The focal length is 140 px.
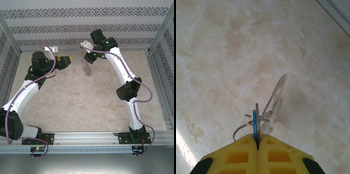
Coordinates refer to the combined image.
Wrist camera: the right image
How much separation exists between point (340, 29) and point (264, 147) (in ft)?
1.259

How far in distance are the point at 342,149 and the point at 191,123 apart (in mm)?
337

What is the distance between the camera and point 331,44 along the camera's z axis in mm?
350

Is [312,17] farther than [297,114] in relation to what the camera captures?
Yes

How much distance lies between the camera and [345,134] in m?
0.314

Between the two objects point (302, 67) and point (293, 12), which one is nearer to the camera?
point (302, 67)

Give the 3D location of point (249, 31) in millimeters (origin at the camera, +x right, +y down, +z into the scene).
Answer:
(-35, -139, 354)

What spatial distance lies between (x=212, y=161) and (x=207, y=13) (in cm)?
39.3

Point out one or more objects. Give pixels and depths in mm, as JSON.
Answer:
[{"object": "key", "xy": [254, 125], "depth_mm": 85}]

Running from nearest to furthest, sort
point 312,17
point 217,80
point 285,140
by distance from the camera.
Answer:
point 285,140
point 217,80
point 312,17

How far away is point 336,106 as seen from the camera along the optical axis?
12.78 inches

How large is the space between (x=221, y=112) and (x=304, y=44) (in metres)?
0.256

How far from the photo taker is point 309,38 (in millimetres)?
352

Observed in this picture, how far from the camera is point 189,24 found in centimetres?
35.7

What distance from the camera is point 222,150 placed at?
2.73 inches

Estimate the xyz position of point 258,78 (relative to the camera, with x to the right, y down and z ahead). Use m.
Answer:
(-0.010, -0.020, 0.334)

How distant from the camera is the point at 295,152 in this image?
0.068 m

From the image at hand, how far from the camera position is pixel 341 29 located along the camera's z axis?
0.357 m
